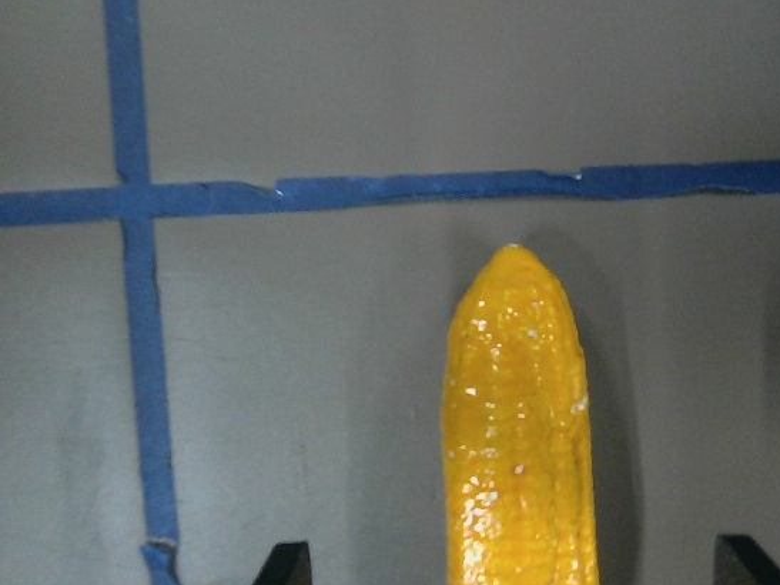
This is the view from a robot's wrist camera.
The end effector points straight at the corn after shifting 3 millimeters right and 21 millimeters up.
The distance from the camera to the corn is 169 millimeters.
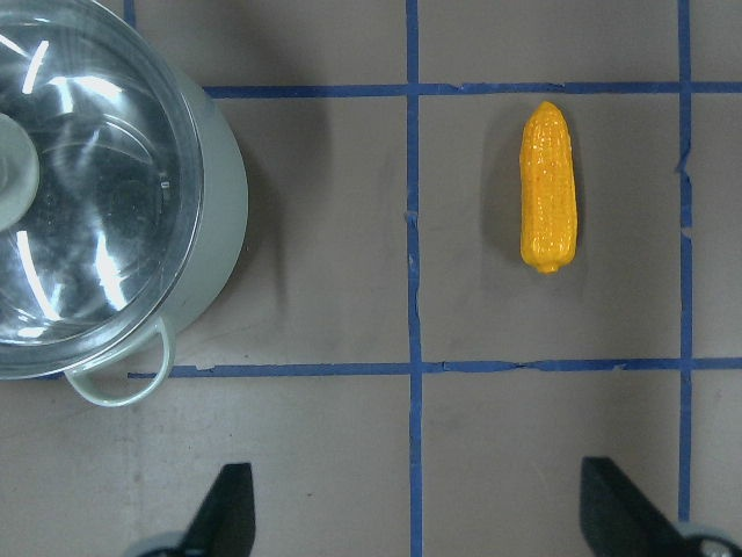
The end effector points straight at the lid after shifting 221 millimeters left and 115 millimeters up.
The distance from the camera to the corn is 427 millimeters.
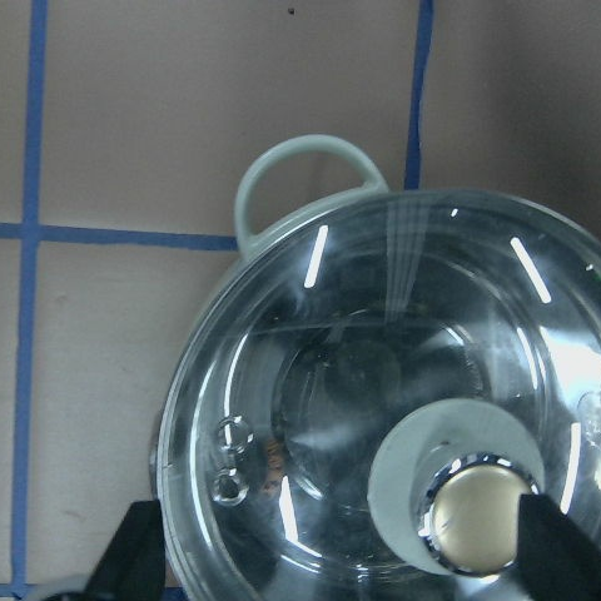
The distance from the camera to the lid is 327 millimeters.
